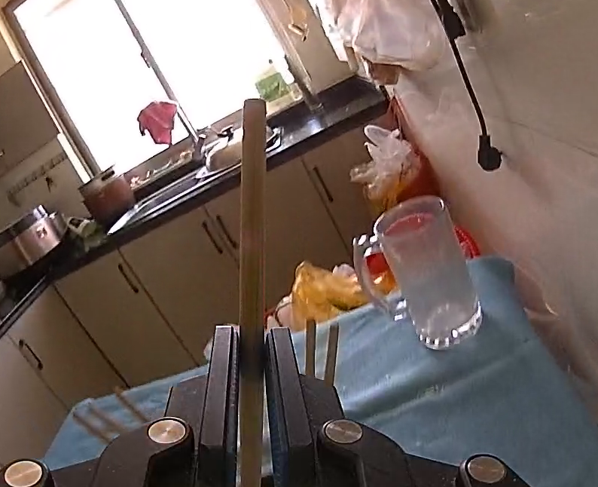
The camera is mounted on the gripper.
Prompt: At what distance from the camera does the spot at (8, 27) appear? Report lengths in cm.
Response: 179.4

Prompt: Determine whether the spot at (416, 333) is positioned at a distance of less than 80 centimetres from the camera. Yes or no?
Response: Yes

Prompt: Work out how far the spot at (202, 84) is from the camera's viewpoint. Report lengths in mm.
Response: 1972

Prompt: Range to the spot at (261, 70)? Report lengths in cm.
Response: 194.0

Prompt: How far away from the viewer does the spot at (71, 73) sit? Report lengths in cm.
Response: 194.2

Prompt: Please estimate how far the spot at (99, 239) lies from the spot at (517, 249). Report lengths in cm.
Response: 150.4

